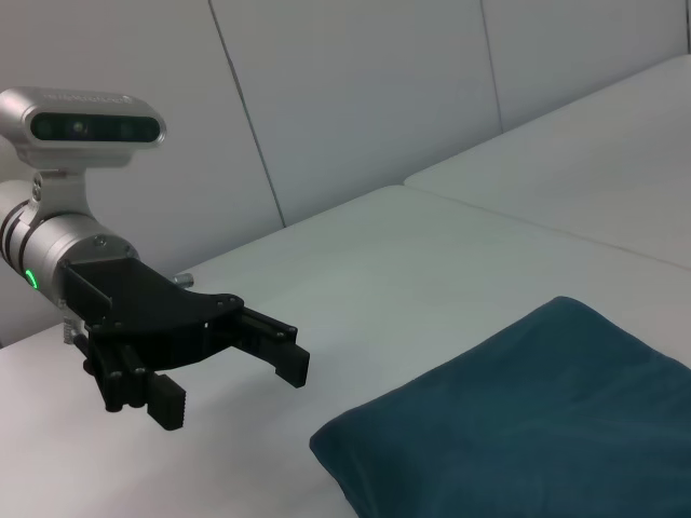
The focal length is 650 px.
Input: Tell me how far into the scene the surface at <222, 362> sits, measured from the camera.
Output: 24.7 inches.
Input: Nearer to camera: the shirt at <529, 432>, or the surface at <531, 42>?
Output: The shirt at <529, 432>.
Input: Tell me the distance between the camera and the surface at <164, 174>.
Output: 34.4 inches.
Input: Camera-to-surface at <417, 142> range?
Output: 39.6 inches.
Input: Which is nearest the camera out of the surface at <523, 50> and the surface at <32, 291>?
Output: The surface at <32, 291>.
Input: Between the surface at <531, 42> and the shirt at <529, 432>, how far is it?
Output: 30.2 inches.
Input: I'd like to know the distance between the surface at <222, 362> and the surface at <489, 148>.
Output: 21.7 inches.
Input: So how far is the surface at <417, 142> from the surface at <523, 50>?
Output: 8.7 inches.
